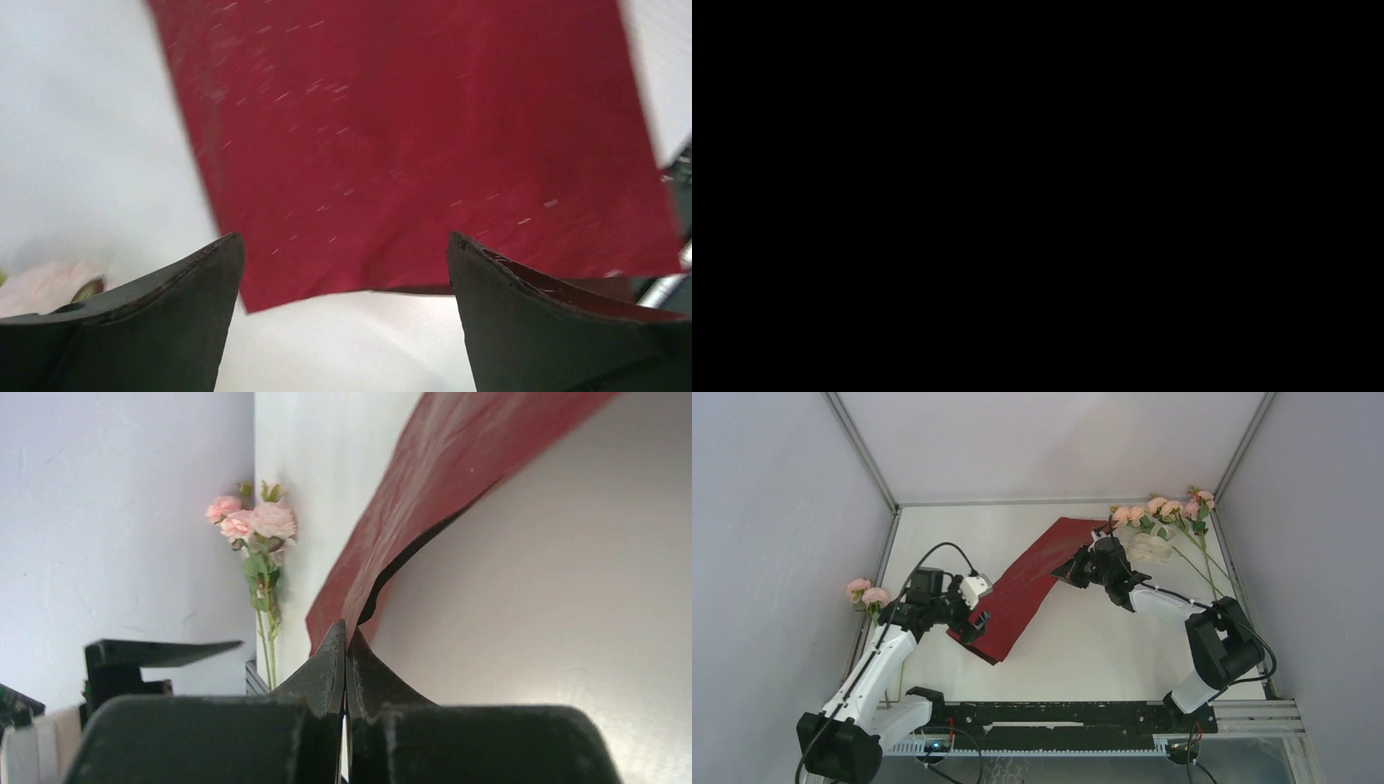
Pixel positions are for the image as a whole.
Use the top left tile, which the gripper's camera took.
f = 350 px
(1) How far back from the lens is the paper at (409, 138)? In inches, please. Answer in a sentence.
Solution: I'd estimate 10.5 inches.
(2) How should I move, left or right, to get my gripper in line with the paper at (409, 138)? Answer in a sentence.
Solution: I'd say right.
